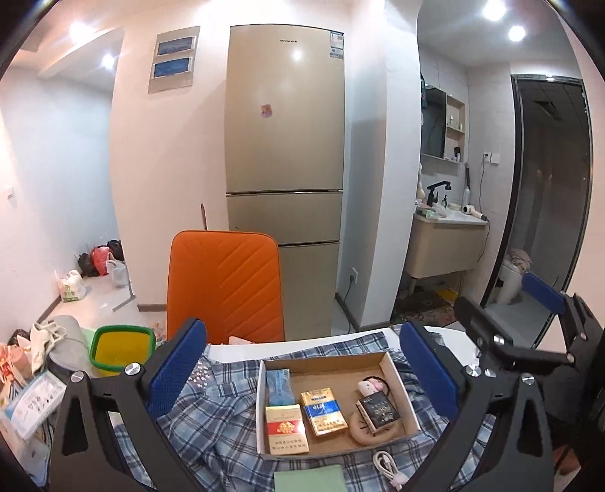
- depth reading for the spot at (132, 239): 53.1in
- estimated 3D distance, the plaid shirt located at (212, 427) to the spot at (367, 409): 9.5in
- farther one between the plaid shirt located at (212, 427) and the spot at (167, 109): the spot at (167, 109)
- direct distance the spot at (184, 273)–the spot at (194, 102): 44.8in
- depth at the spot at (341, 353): 18.0in
